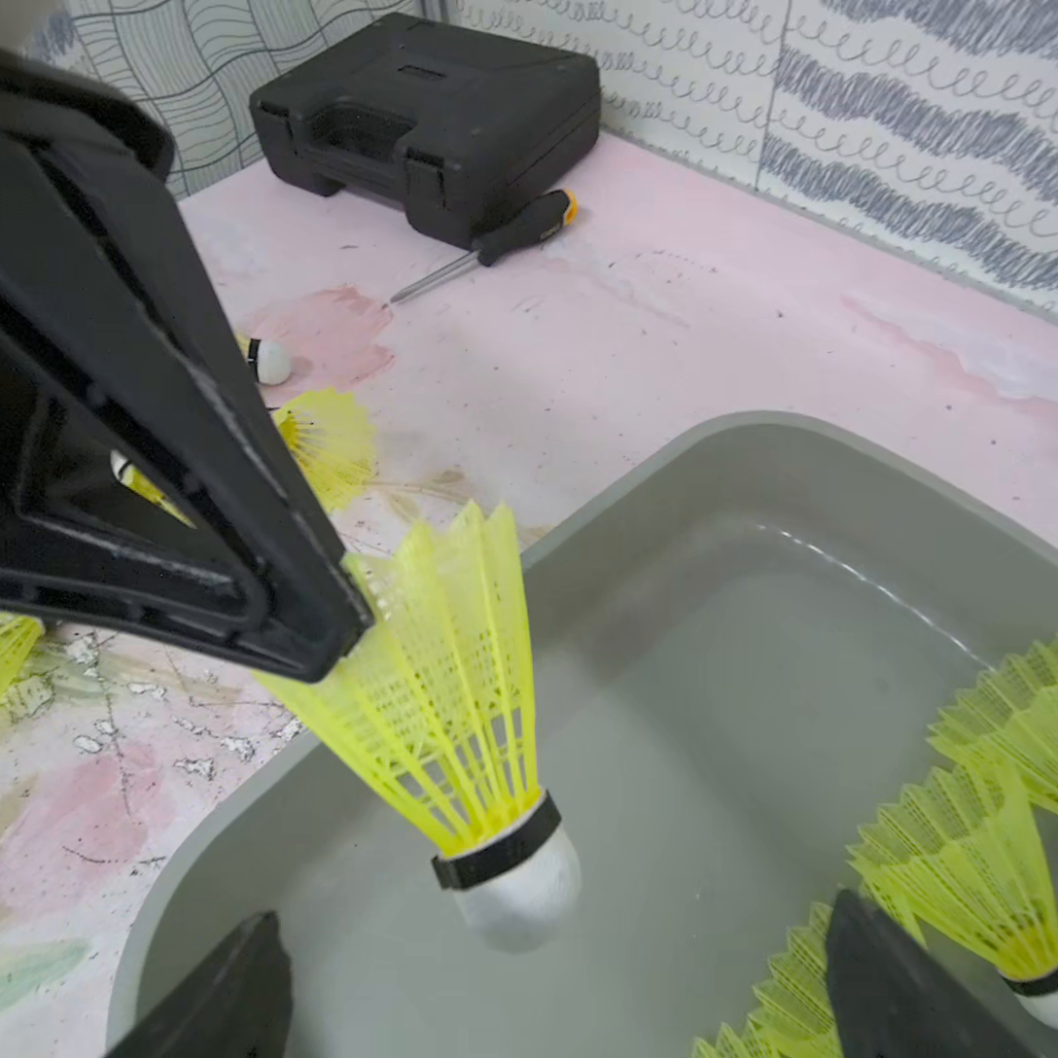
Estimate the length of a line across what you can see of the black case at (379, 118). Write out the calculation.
Real span ≈ 26.2 cm
Opposite edges: (255, 91), (575, 162)
Apparent span = √((575 - 255)² + (162 - 91)²) = 328 px
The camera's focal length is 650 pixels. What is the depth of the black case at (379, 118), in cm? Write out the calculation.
Distance = focal length · real span / apparent span = 650 · 26.2 / 328 = 51.9 cm
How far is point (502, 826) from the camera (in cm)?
12.6
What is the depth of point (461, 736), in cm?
12.2
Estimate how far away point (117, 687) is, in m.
0.321
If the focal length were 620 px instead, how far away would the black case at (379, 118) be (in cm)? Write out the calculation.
Distance = focal length · real span / apparent span = 620 · 26.2 / 328 = 49.5 cm
